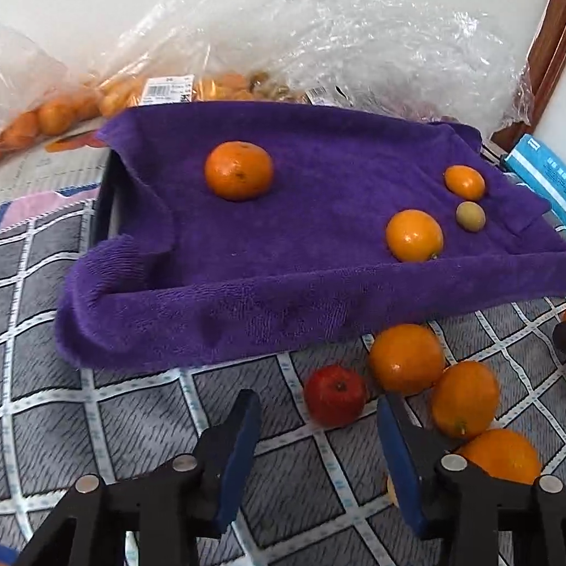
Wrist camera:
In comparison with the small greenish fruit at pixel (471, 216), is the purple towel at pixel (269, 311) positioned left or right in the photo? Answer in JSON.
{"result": "left"}
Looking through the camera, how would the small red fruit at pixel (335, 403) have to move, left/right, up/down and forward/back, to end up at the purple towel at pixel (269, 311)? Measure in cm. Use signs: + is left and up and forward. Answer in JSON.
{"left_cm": 2.4, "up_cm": 3.3, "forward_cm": 0.3}
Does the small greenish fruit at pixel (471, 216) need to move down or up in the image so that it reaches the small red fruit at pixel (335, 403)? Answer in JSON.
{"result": "down"}
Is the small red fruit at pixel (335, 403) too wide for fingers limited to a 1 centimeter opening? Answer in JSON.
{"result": true}
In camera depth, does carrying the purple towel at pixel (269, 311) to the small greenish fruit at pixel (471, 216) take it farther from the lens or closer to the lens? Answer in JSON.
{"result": "farther"}
